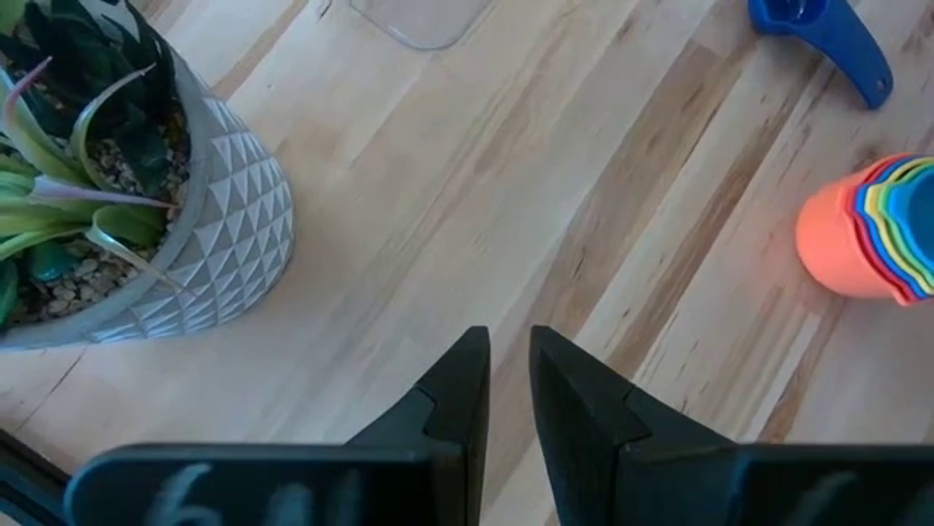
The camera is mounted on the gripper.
1. right shift needed to reach the potted plant at (148, 235)?
No.
2. Hey, is the hand aimed at the white patterned pot at (225, 253) to within about 0.05 metres?
No.
3. fingertips to the white patterned pot at (225, 253), forward component along the gripper's pointing direction only in m? Digits only.
0.091
4. Distance the end effector must still advance to draw level with the potted plant at (148, 235) in m? Digits only.
0.070
5. Vertically, in the tool's frame, how far is it from the tool tip's line to the potted plant at (148, 235) in m?
up: 0.007
